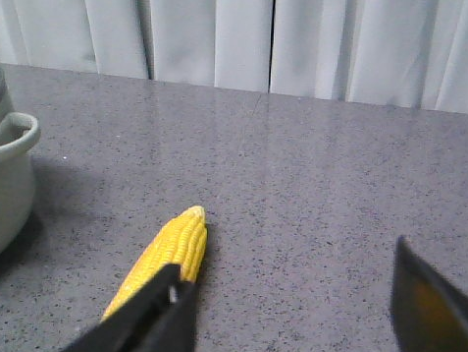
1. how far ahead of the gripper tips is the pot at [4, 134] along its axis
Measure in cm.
26.2 cm
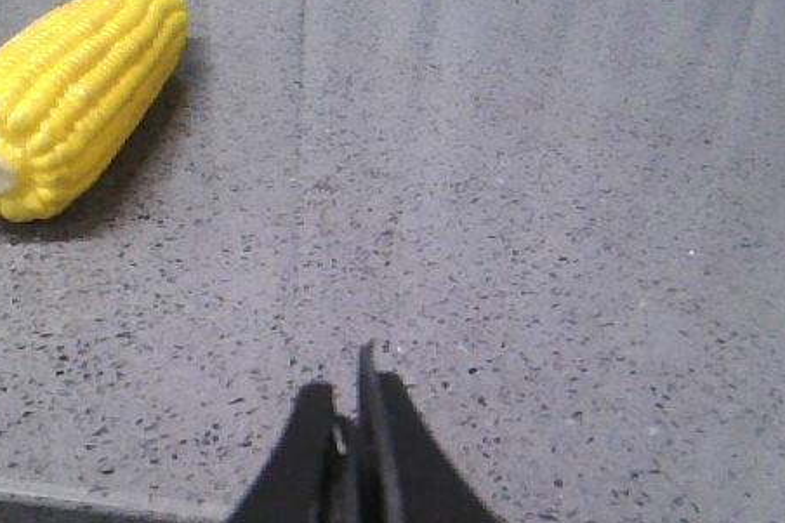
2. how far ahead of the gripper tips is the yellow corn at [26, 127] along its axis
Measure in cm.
14.8 cm
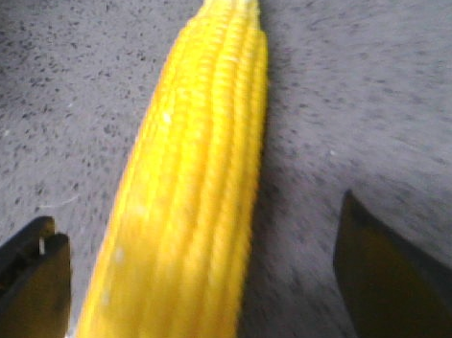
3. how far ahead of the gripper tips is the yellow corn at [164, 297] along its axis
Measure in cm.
1.6 cm
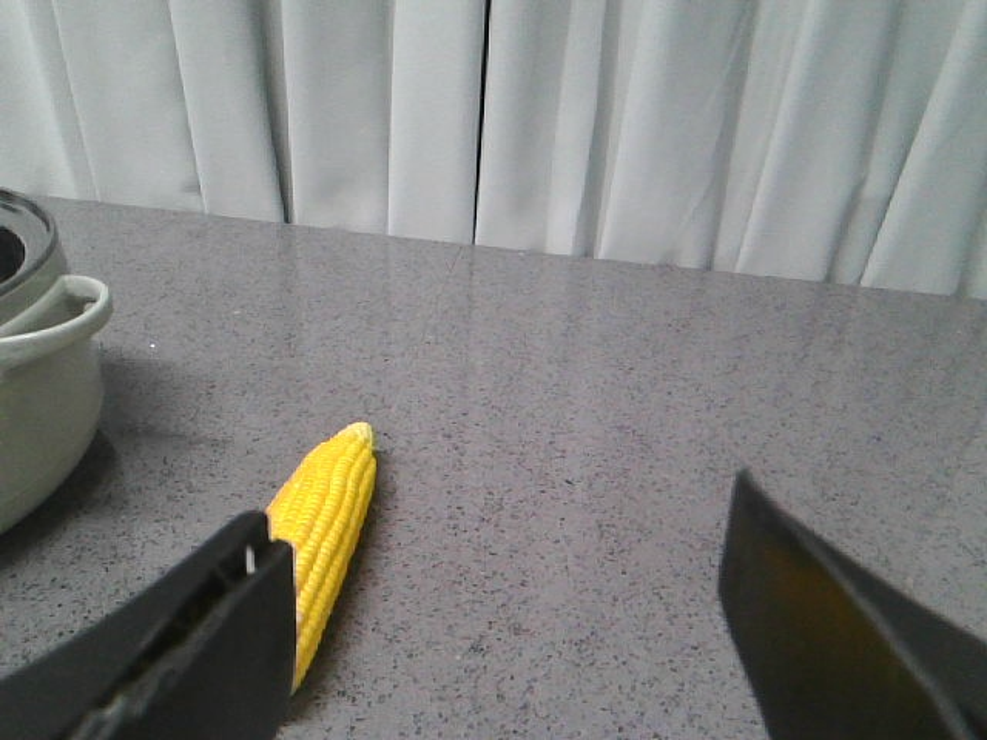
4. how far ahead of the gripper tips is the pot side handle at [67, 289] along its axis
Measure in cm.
27.5 cm
